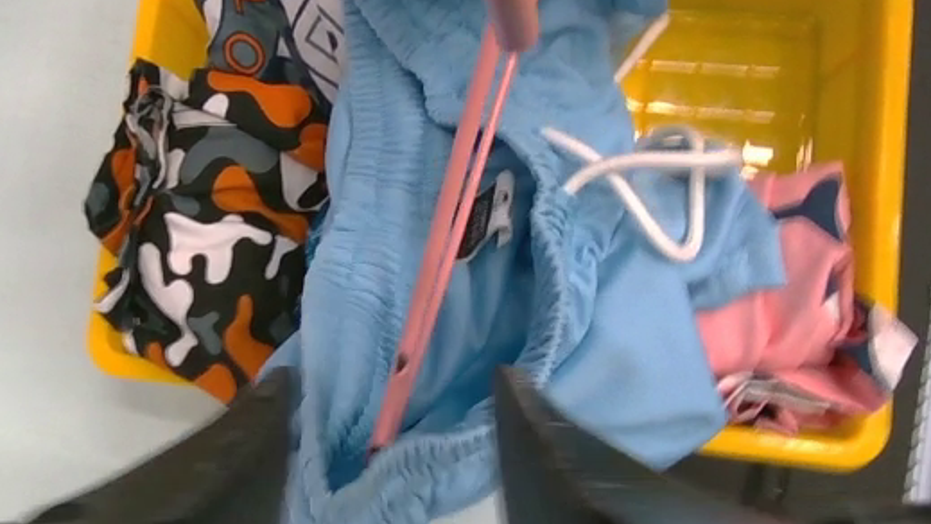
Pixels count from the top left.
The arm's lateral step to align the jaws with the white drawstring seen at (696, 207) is 125 mm to the right.
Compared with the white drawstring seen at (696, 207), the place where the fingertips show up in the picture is lower.
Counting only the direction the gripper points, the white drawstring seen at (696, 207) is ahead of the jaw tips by 132 mm.
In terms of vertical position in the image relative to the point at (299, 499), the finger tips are further up.
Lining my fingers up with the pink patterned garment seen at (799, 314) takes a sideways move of 171 mm to the right.
